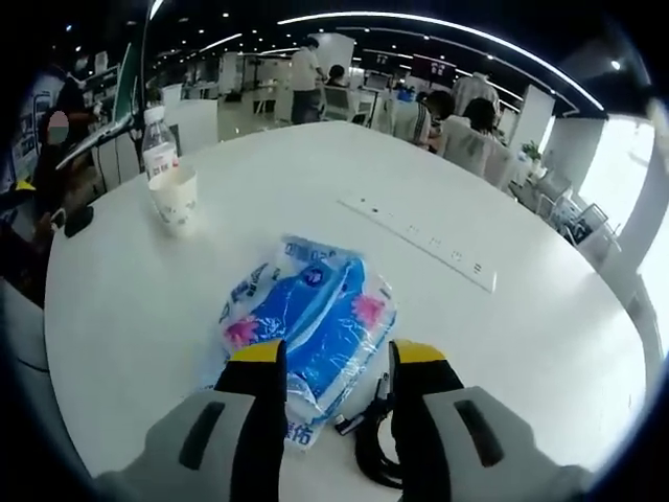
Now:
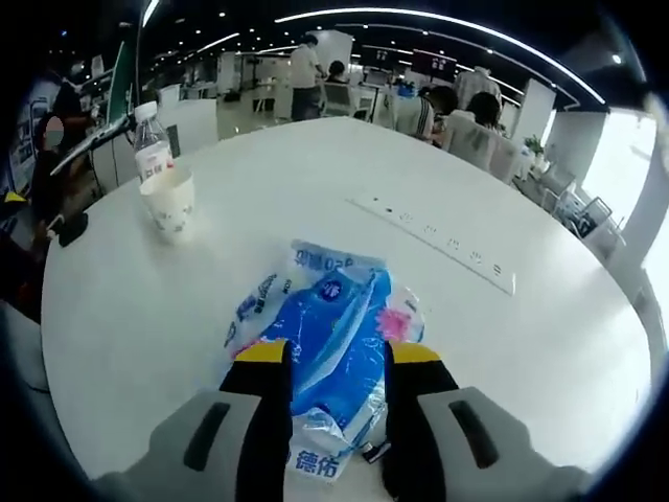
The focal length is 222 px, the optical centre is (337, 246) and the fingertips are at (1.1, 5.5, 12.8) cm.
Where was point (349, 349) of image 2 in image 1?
[323, 325]
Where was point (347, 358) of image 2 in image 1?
[323, 333]
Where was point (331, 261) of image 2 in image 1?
[316, 253]
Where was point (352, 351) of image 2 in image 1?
[328, 329]
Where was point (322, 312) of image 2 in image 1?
[304, 295]
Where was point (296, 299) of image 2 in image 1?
[283, 285]
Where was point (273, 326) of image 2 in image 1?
[261, 306]
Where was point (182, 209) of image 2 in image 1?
[185, 205]
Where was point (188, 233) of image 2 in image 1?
[191, 227]
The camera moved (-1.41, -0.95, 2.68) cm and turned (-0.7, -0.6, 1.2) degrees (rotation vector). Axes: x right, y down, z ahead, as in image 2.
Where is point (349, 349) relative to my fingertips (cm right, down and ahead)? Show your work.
Same point in image 1: (323, 325)
Lens distortion: too large to triangulate
Depth ≈ 14.2 cm
Right of the camera ≈ 0.8 cm
Down from the camera ≈ 7.1 cm
From the fingertips = (right, down, depth) - fingertips = (0.8, 7.1, 14.2) - (1.1, 5.5, 12.8) = (-0.3, 1.6, 1.4) cm
Between the fingers? maybe
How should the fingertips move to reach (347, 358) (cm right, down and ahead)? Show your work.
Same point in image 1: (323, 333)
Lens distortion: too large to triangulate
Depth ≈ 13.8 cm
Right of the camera ≈ 0.7 cm
Down from the camera ≈ 7.6 cm
From the fingertips = (right, down, depth) - fingertips = (0.7, 7.6, 13.8) - (1.1, 5.5, 12.8) = (-0.4, 2.1, 1.0) cm
Between the fingers? no
